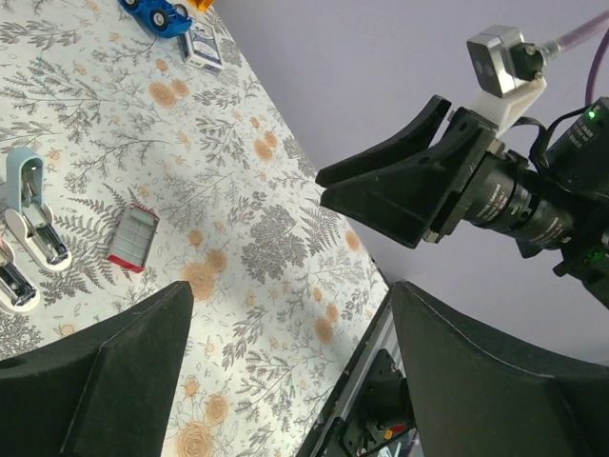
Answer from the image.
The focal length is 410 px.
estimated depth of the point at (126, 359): 90 mm.
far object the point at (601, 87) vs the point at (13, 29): The point at (601, 87).
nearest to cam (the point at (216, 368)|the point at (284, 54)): The point at (216, 368).
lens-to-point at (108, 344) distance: 84 mm.
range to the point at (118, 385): 86 mm.
